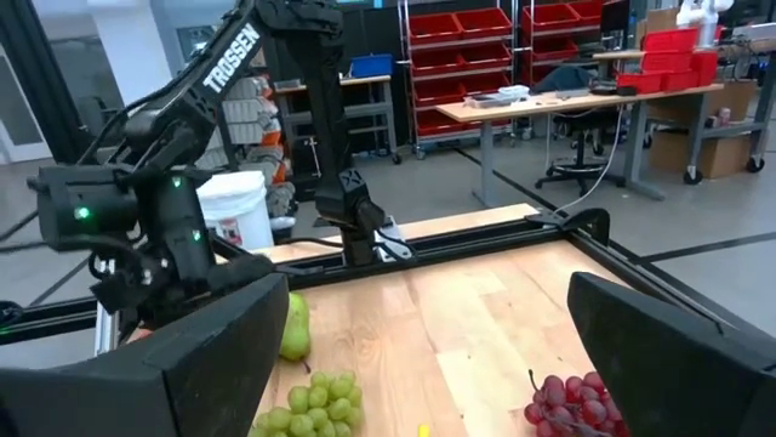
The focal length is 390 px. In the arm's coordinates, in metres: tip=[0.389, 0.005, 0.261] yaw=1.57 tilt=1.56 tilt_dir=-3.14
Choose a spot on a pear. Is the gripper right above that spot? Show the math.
Pear: pixel (295, 344)
Spot straight below the gripper: below the picture
Error right in the picture: about -0.159 m
Error up in the picture: about 0.291 m
Picture right, in the arm's axes = (cos(yaw), sin(yaw)) = (cos(1.57), sin(1.57)) = (0.001, 1.000)
Picture up, in the arm's axes = (-sin(yaw), cos(yaw)) = (-1.000, 0.001)
Move = error right * picture right + error up * picture up = -0.159 * (0.001, 1.000) + 0.291 * (-1.000, 0.001) = (-0.291, -0.159) m
Target = tip + move = (0.389, 0.005) + (-0.291, -0.159) = (0.098, -0.154) m
Distance to move = sqrt((-0.291)^2 + (-0.159)^2) = 0.332 m
Lined up (within 0.02 m)? 0.332 >= 0.02, so no
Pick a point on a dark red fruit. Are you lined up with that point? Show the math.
Dark red fruit: pixel (531, 412)
Spot straight below the gripper: below the picture
Error right in the picture: about 0.087 m
Error up in the picture: about 0.172 m
Picture right, in the arm's axes = (cos(yaw), sin(yaw)) = (cos(1.57), sin(1.57)) = (0.001, 1.000)
Picture up, in the arm's axes = (-sin(yaw), cos(yaw)) = (-1.000, 0.001)
Move = error right * picture right + error up * picture up = 0.087 * (0.001, 1.000) + 0.172 * (-1.000, 0.001) = (-0.172, 0.087) m
Target = tip + move = (0.389, 0.005) + (-0.172, 0.087) = (0.217, 0.092) m
Distance to move = sqrt((-0.172)^2 + 0.087^2) = 0.193 m
Lined up (within 0.02 m)? 0.193 >= 0.02, so no
